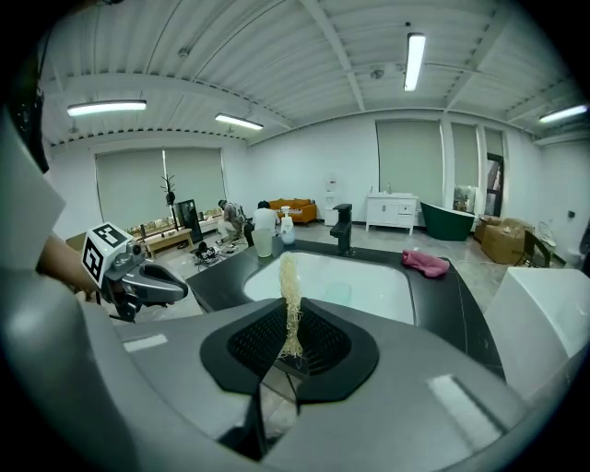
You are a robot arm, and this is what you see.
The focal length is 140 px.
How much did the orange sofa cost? Can't tell from the photo
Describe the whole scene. A gripper with black jaws is in front of a white sink set in a black countertop, with a pale, fibrous item between the jaws. Behind it is a large room with white walls, ceiling strip lights, an orange sofa, a white cabinet and a dark green tub. Two people are in the background, and cardboard boxes sit to the right.
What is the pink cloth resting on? The black countertop beside the sink
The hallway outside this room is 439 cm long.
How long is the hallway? The hallway is 439 cm long.
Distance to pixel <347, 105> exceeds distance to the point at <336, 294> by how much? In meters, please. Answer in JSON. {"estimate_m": 2.12}
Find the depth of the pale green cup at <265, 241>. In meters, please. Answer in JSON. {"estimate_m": 0.52}
